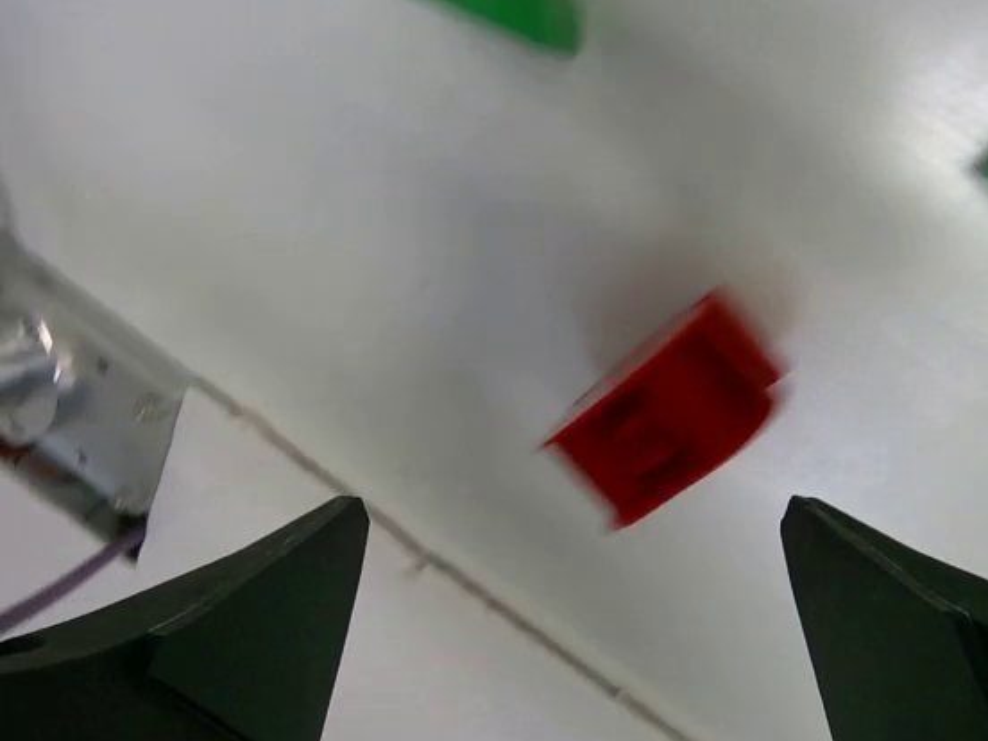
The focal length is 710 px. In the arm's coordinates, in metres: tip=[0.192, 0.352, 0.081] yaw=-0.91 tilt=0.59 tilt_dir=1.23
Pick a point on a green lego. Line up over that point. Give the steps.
Green lego: at (527, 4)
Spot straight below the gripper: (623, 441)
Error right in the picture ≈ -0.033 m
Error up in the picture ≈ 0.104 m
Picture right, in the arm's axes = (cos(yaw), sin(yaw)) = (cos(-0.91), sin(-0.91)) = (0.614, -0.790)
Picture up, in the arm's axes = (-sin(yaw), cos(yaw)) = (0.790, 0.614)
Move = error right · picture right + error up · picture up = -0.033 · (0.614, -0.790) + 0.104 · (0.790, 0.614) = (0.062, 0.090) m
New position = tip + move = (0.192, 0.352) + (0.062, 0.090) = (0.254, 0.442) m
Length of the move = √(0.062² + 0.090²) = 0.109 m
Already lined up (within 0.02 m)? 0.109 ≥ 0.02, so no
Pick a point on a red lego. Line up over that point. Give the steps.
Red lego: at (673, 412)
Spot straight below the gripper: (623, 441)
Error right in the picture ≈ 0.013 m
Error up in the picture ≈ 0.009 m
Picture right, in the arm's axes = (cos(yaw), sin(yaw)) = (cos(-0.91), sin(-0.91)) = (0.614, -0.790)
Picture up, in the arm's axes = (-sin(yaw), cos(yaw)) = (0.790, 0.614)
Move = error right · picture right + error up · picture up = 0.013 · (0.614, -0.790) + 0.009 · (0.790, 0.614) = (0.015, -0.005) m
New position = tip + move = (0.192, 0.352) + (0.015, -0.005) = (0.207, 0.347) m
Length of the move = √(0.015² + (-0.005)²) = 0.016 m
Already lined up (within 0.02 m)? 0.016 < 0.02, so yes
